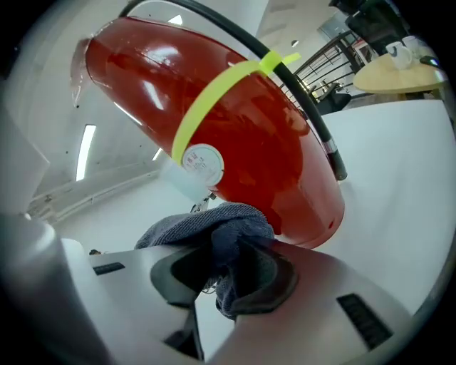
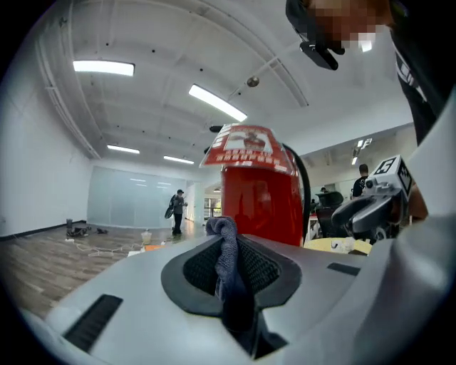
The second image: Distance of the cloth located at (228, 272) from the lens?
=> approximately 0.08 m
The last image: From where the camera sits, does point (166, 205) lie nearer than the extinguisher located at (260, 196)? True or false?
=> false
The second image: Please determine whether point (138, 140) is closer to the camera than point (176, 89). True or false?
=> false
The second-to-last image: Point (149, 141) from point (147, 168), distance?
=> approximately 1.35 m
